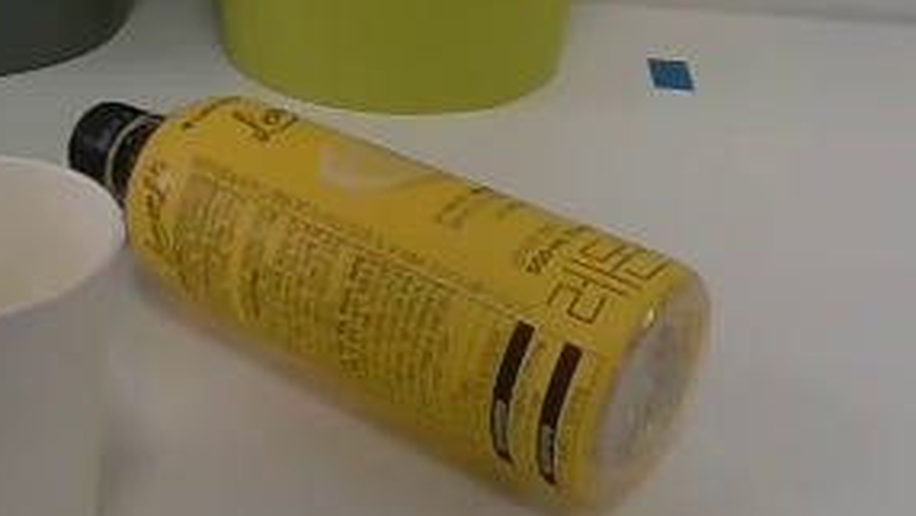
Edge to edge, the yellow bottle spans 6 centimetres.
